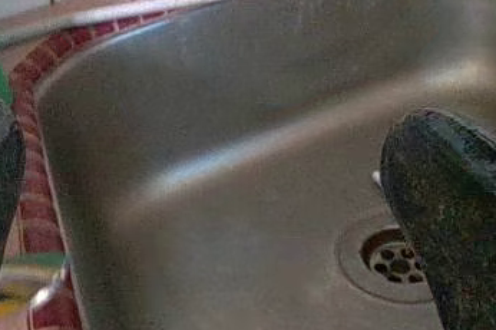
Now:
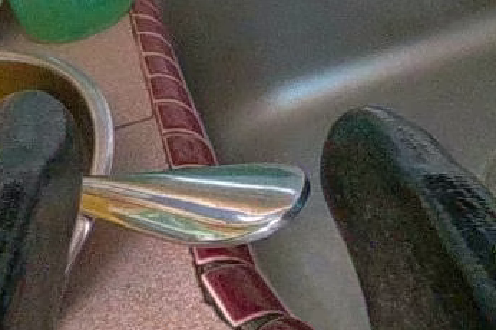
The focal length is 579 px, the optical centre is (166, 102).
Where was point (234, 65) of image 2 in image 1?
[116, 155]
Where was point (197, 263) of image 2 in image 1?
out of view
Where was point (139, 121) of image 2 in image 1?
hidden
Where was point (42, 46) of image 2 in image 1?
out of view
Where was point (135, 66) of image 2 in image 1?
hidden
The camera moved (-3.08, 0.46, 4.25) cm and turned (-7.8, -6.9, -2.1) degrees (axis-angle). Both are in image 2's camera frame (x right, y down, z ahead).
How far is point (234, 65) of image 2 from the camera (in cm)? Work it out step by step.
Match in image 1: (116, 155)
Lens distortion: small
Corrected for the turn = (116, 155) rotated by (7.8, 6.9, 2.1) degrees = (186, 75)
Parallax in x = 186 - 234 = -48 px
Pixels from centre = 186 - 166 = 20 px
Depth = (focal length * move right - pixels from centre * move ahead) / parallax = (579 * (-3.08) - 20 * 4.25) / (-48) = (-1783.32 - 85) / (-48) = -1868.32 / (-48) = 38.9 cm
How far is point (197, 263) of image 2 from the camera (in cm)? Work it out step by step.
Match in image 1: out of view, so can't triangulate
Depth by eye ~ 15.6 cm
